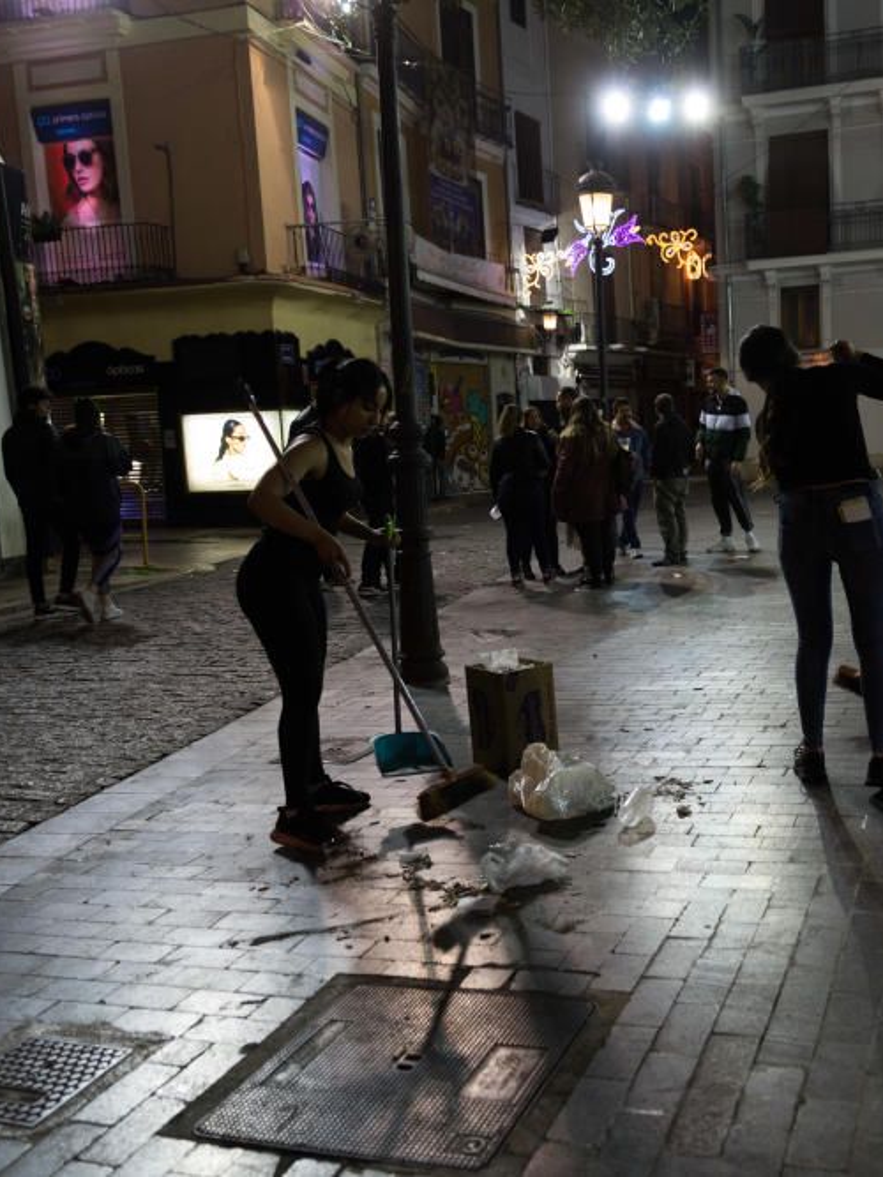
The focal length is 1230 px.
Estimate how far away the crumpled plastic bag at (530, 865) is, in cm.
399.0
